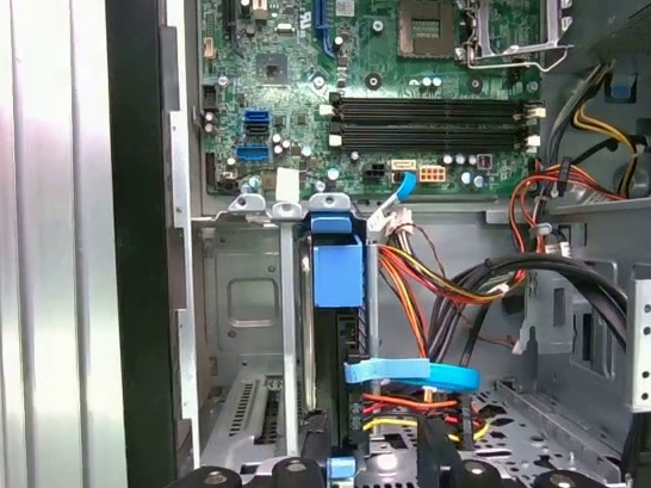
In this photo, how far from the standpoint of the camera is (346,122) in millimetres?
338

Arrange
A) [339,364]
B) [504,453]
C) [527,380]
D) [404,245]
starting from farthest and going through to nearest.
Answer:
1. [527,380]
2. [404,245]
3. [504,453]
4. [339,364]

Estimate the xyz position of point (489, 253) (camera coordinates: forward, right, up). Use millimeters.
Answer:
(362, 127, -7)

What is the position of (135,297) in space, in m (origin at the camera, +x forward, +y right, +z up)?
(0.179, -0.072, -0.020)

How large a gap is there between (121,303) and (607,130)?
307 millimetres

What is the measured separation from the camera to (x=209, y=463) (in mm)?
215

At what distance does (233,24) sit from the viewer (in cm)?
33.1

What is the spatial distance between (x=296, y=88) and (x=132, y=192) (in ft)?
0.63

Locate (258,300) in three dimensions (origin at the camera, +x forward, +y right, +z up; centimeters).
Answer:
(35.4, -5.0, -4.2)

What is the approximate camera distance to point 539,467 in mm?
238

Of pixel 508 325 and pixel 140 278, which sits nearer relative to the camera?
pixel 140 278

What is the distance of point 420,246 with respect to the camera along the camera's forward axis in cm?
35.7

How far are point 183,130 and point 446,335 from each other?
0.675 ft

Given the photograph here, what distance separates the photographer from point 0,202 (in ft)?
1.13

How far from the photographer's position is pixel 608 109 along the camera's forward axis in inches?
14.33

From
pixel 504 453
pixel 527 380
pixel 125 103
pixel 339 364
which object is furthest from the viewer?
pixel 527 380

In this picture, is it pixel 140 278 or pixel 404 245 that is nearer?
pixel 140 278

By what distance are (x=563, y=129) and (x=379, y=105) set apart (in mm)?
136

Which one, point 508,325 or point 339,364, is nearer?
point 339,364

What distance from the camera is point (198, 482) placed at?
102mm

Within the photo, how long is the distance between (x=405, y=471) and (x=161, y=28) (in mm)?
219

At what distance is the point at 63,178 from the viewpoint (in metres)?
0.35

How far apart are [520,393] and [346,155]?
225mm
